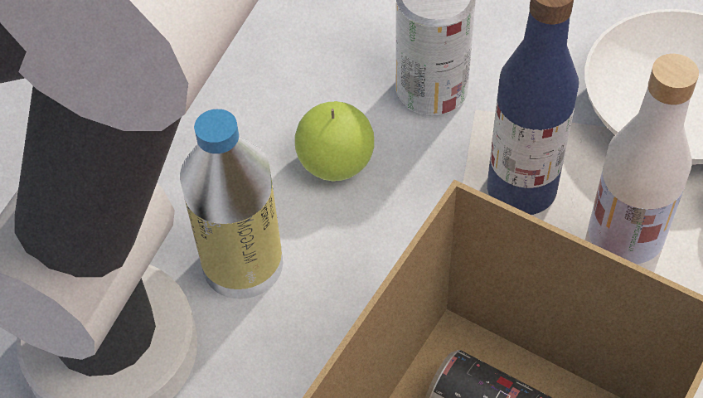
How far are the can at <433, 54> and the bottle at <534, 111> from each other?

Approximately 13.7 cm.

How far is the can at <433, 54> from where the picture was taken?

Approximately 96.3 cm.

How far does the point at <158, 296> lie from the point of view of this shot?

Approximately 89.2 cm.

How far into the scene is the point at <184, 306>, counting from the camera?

Approximately 88.7 cm.

